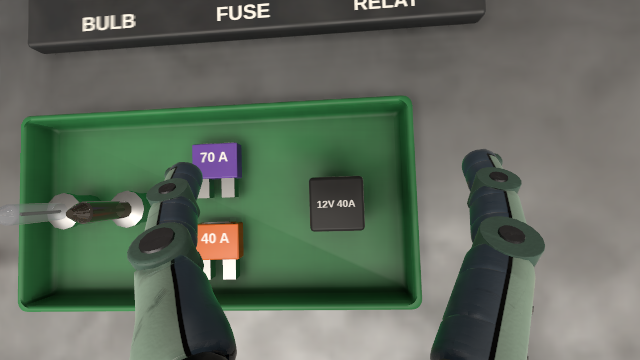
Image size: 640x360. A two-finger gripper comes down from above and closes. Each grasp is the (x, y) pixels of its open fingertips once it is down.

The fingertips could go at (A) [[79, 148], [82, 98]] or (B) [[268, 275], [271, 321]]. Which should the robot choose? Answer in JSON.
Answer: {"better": "B", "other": "off_balance"}

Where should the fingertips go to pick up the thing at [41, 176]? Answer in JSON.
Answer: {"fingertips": [[217, 94], [218, 136]]}

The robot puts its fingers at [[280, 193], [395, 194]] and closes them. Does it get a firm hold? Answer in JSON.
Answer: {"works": true}

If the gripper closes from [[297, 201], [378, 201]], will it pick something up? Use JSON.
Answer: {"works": true}

